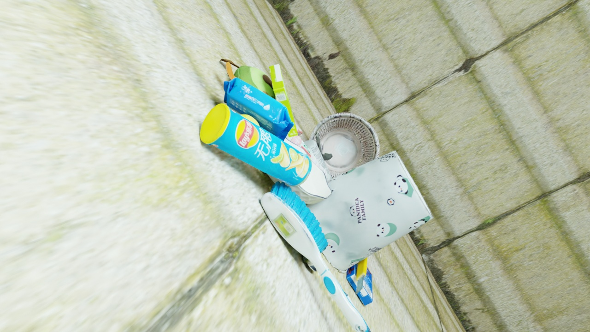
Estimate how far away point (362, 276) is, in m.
1.015
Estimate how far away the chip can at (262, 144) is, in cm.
75.2
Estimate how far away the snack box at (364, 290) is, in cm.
109.8
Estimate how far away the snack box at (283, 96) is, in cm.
97.5
